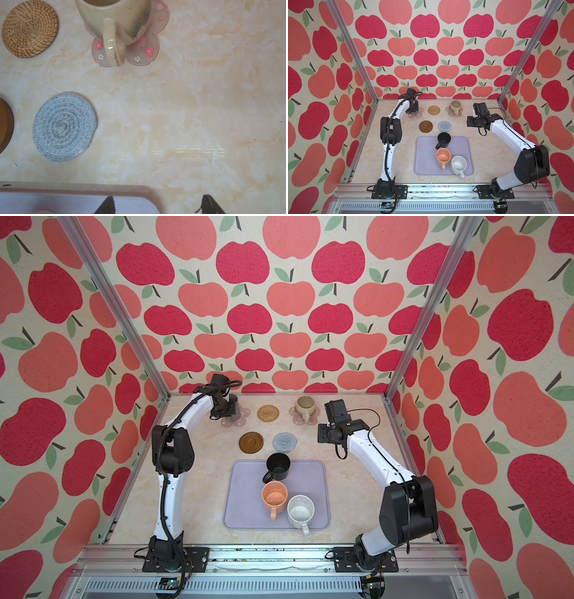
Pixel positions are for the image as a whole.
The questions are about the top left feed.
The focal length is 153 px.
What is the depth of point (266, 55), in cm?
25.0
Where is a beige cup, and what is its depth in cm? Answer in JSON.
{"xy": [112, 10], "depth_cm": 18.0}
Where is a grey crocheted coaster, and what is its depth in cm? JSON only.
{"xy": [65, 126], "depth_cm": 25.1}
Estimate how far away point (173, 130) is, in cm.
24.5
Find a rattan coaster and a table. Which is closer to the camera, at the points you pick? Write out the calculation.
Rattan coaster: at (29, 28), depth ≈ 28.3 cm
Table: at (268, 104), depth ≈ 23.9 cm
Depths: 23.9 < 28.3
Closer to the camera: table
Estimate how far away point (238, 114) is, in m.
0.24
